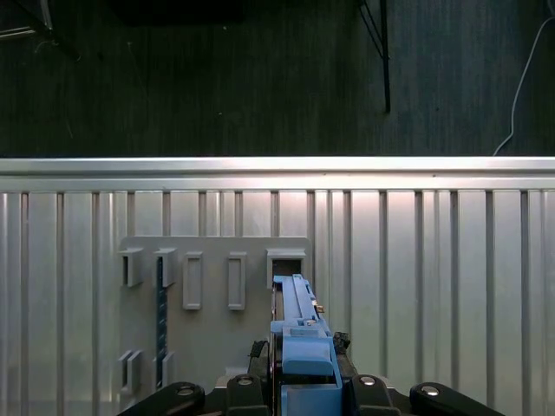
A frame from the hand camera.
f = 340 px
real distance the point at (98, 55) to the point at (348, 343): 138.3 centimetres
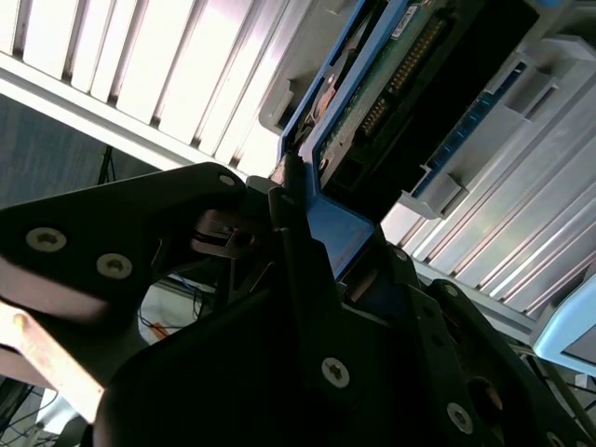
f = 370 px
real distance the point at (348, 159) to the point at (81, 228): 8.0 centimetres
